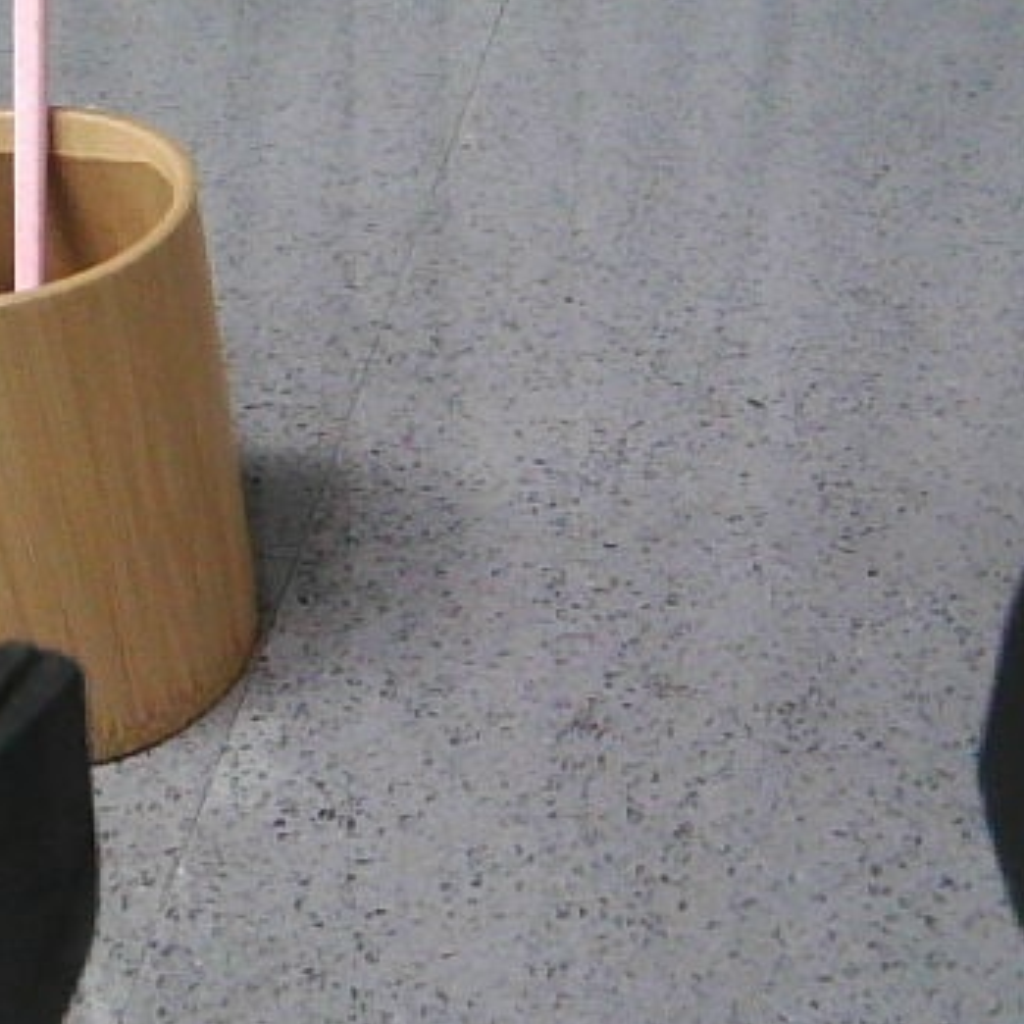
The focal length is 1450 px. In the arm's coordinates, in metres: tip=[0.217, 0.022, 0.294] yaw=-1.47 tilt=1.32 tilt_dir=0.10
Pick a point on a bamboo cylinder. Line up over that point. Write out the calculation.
Bamboo cylinder: pixel (33, 434)
Going straight down, the gripper lands: below the image
Error right in the image ≈ -0.097 m
Error up in the image ≈ 0.144 m
Image right, in the arm's axes = (cos(yaw), sin(yaw)) = (cos(-1.47), sin(-1.47)) = (0.101, -0.995)
Image up, in the arm's axes = (-sin(yaw), cos(yaw)) = (0.995, 0.101)
Move = error right × image right + error up × image up = -0.097 × (0.101, -0.995) + 0.144 × (0.995, 0.101) = (0.133, 0.111) m
New position = tip + move = (0.217, 0.022) + (0.133, 0.111) = (0.350, 0.133) m
Length of the move = √(0.133² + 0.111²) = 0.173 m
Lined up already (within 0.02 m)? 0.173 ≥ 0.02, so no
